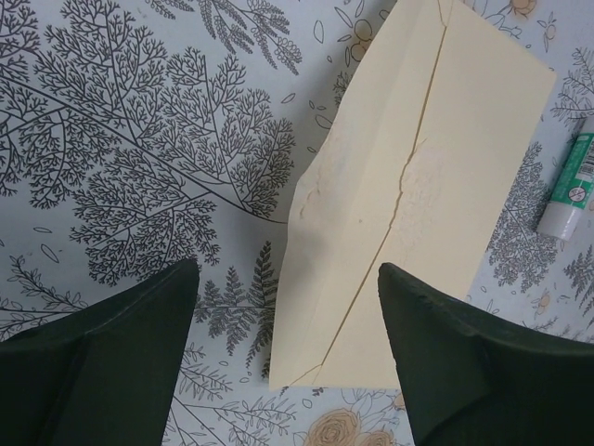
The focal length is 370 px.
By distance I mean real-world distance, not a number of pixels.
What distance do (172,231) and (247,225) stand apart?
34 millimetres

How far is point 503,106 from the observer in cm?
21.0

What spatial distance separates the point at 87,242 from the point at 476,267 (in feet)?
0.739

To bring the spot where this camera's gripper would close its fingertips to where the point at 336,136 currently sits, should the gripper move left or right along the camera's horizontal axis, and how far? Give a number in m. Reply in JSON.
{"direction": "right", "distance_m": 0.022}

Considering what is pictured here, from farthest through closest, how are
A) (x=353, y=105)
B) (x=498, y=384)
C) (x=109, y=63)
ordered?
(x=353, y=105), (x=109, y=63), (x=498, y=384)

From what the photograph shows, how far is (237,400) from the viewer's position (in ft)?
0.634

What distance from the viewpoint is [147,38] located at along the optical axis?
135 mm

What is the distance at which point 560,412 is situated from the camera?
0.054 meters

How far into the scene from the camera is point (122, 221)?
149 mm

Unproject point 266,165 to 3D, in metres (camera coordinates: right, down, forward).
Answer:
(-0.010, -0.028, 0.166)

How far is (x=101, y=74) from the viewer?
0.133 meters

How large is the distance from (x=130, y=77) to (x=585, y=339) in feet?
1.317

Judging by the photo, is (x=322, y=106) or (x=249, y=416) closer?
(x=322, y=106)

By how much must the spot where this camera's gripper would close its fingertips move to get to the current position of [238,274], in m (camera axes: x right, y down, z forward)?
(-0.023, 0.005, 0.025)

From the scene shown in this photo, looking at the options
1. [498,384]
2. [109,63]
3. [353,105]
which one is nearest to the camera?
[498,384]

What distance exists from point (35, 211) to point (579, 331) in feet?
1.311

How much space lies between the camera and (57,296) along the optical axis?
147mm

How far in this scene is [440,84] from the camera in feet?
0.624

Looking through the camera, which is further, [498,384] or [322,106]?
[322,106]

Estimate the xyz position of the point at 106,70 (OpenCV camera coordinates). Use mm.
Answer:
(-68, -58, 133)

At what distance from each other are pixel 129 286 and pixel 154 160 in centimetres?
5.6

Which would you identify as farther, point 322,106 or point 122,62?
point 322,106

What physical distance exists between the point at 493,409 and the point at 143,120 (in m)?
0.143

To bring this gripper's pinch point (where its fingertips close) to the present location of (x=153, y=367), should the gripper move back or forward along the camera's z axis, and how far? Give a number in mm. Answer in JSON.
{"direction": "back", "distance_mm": 46}

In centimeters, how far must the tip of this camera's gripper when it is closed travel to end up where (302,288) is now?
4.3

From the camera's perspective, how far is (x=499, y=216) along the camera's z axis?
0.234 meters

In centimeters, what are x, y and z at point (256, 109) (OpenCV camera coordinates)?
(-1.4, -5.1, 15.8)
